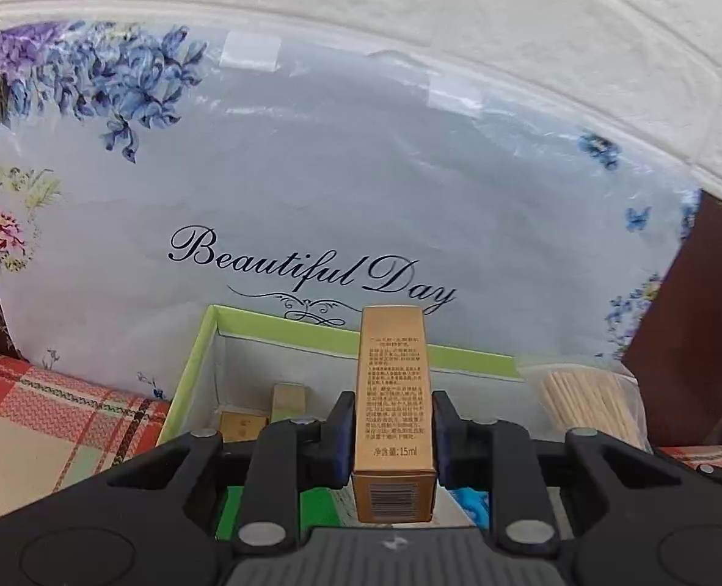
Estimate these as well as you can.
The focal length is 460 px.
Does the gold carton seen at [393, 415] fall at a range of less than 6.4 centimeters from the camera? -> No
